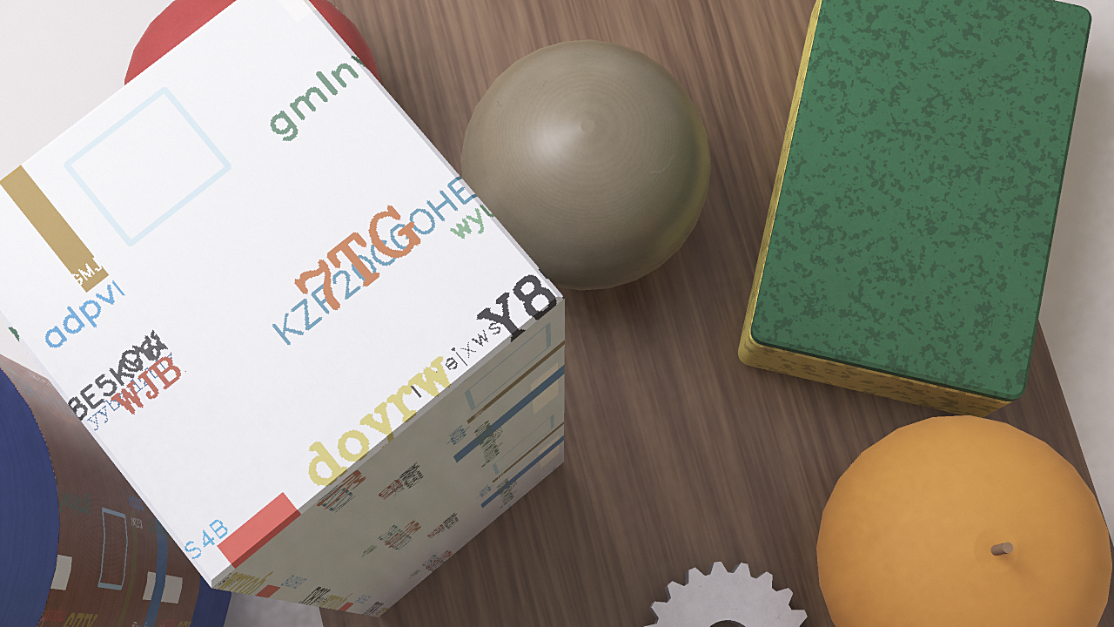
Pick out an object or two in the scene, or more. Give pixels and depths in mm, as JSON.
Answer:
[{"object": "box", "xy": [285, 315], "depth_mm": 236}]

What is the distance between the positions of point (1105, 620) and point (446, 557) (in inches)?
7.11

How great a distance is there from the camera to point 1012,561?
373 mm

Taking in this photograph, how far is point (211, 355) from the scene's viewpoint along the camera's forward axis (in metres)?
0.235

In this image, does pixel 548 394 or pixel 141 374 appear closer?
pixel 141 374

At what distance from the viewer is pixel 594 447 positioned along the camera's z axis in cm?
44.6

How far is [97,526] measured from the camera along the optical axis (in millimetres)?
311

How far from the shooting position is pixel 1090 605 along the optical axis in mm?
381

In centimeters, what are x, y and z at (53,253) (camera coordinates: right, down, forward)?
(-7.5, -0.9, 23.8)

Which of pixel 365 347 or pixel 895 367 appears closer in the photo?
pixel 365 347

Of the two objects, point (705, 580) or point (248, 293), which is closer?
point (248, 293)

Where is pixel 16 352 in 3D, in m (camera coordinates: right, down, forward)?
(-0.153, 0.011, 0.452)

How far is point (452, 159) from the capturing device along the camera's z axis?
463 millimetres

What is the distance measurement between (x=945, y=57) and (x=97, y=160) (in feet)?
0.854

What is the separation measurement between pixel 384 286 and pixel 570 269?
0.578 ft

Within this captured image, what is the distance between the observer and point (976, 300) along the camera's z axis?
415mm

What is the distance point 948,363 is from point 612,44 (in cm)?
12.0

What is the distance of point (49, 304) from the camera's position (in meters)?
0.236
